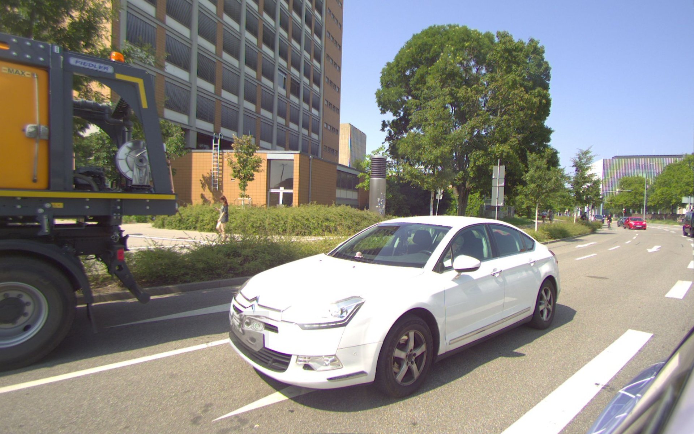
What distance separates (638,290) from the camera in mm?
7146

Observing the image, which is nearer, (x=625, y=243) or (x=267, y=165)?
(x=625, y=243)

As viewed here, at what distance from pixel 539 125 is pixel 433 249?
32193 millimetres

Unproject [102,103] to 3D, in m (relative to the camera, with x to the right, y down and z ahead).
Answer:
(-3.58, -1.56, 5.34)

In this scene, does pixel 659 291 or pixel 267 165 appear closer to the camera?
pixel 659 291

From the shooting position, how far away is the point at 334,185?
30.6 meters

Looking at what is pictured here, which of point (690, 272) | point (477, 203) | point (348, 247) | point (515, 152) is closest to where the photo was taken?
point (348, 247)

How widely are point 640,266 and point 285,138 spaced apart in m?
41.3

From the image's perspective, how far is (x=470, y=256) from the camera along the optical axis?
416 cm

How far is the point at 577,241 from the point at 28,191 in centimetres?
2331

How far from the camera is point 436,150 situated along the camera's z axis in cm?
1266

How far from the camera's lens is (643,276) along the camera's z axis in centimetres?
892

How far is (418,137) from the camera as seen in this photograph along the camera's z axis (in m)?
13.3

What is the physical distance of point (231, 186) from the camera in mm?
26510

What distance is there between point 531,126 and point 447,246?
104ft

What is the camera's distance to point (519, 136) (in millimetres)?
32541

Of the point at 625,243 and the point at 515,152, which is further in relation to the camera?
the point at 515,152

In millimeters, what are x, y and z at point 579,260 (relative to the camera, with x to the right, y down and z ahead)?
(7866, 1521, 11917)

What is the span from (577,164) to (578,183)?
1.73 m

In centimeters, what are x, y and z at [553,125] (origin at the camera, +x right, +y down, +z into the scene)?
(1831, -727, 3116)

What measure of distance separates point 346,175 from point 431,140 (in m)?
20.3

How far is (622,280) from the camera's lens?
326 inches

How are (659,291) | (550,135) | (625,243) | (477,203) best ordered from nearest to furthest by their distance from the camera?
(659,291), (625,243), (550,135), (477,203)
